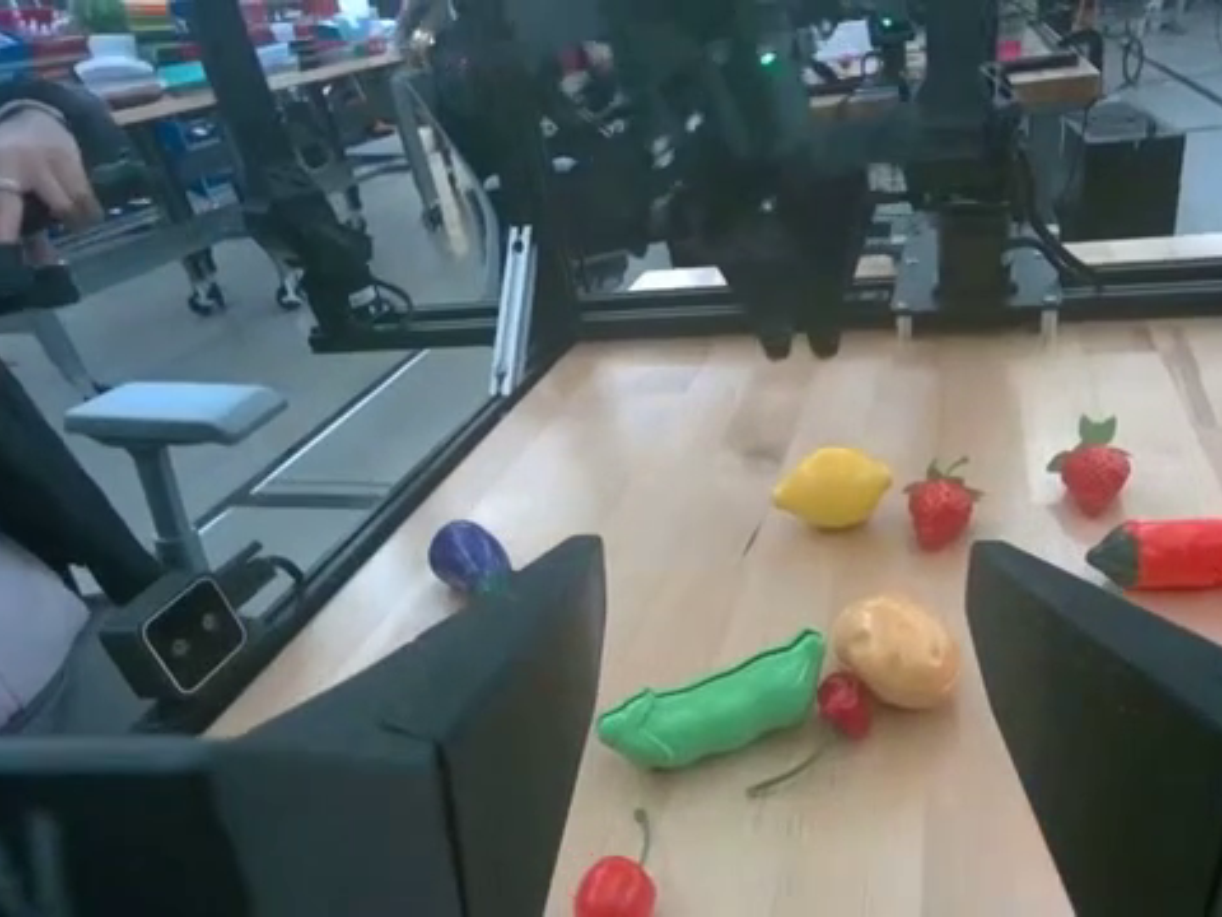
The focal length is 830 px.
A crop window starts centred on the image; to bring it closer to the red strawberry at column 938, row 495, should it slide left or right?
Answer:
right
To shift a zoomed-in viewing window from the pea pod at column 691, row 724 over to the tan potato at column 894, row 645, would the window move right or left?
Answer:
right
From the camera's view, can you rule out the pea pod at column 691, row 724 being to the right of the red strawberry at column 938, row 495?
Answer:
yes
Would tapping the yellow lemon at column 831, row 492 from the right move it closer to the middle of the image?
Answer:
yes
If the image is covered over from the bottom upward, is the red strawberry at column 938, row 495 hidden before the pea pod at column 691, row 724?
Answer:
no
